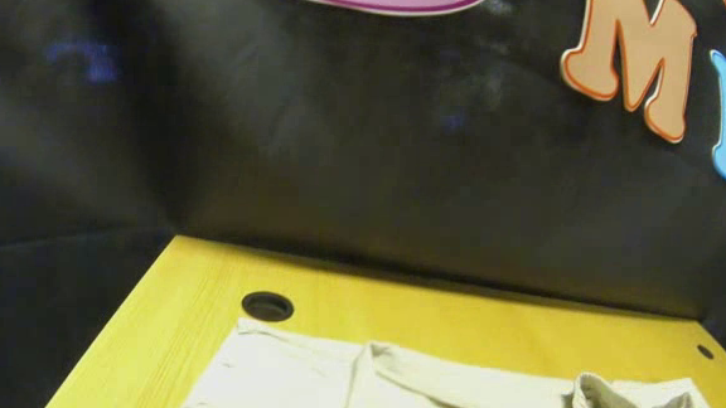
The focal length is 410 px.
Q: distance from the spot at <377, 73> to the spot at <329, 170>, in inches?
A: roughly 5.1 inches
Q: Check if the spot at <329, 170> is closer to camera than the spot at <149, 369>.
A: no
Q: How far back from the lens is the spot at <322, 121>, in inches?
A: roughly 16.2 inches
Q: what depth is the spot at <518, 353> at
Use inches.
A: roughly 16.3 inches
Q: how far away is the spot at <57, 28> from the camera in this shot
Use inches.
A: roughly 11.6 inches
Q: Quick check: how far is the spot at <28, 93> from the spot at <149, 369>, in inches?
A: roughly 13.7 inches
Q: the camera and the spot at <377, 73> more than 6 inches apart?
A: yes
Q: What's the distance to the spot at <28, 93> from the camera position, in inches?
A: roughly 12.0 inches
